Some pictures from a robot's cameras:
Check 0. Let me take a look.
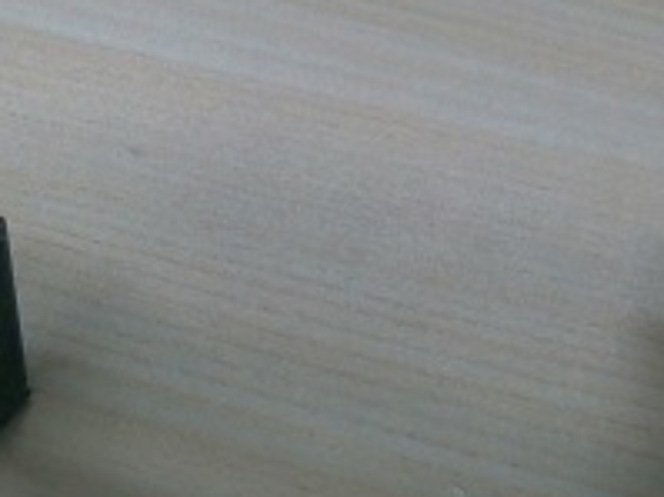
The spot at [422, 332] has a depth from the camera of 102mm.
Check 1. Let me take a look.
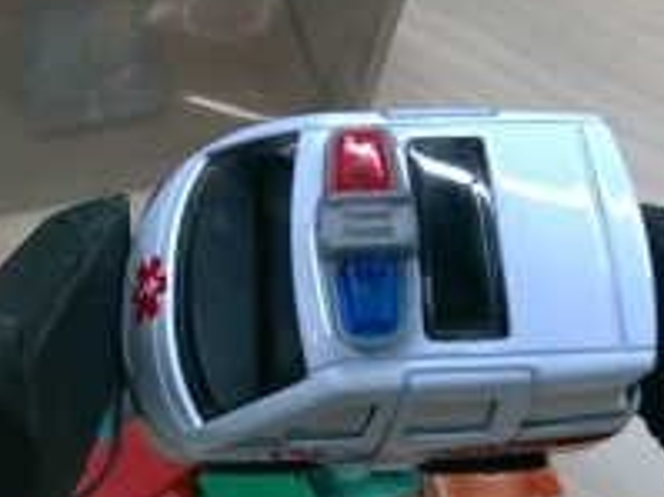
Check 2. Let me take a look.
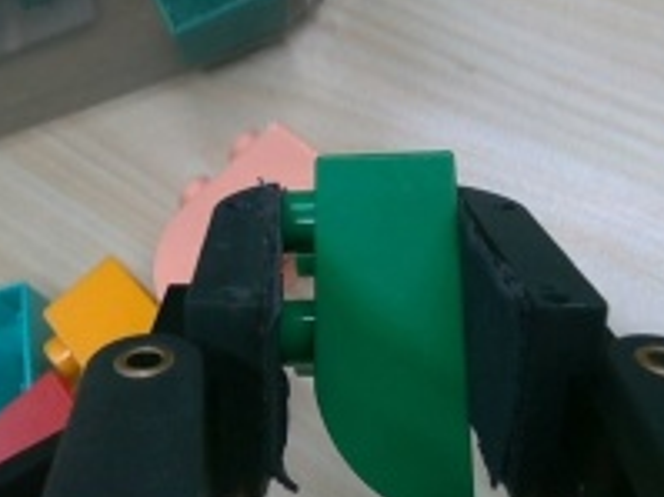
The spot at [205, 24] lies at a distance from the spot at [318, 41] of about 36mm.
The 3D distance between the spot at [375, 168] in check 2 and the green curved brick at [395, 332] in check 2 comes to 24mm.
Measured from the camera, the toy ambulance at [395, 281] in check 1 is 72mm away.
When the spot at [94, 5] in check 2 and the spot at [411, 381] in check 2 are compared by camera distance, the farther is the spot at [94, 5] in check 2.
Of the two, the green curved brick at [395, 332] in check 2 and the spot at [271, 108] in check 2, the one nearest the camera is the green curved brick at [395, 332] in check 2.
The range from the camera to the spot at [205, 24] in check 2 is 188mm.
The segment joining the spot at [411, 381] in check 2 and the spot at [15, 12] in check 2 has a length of 129mm.
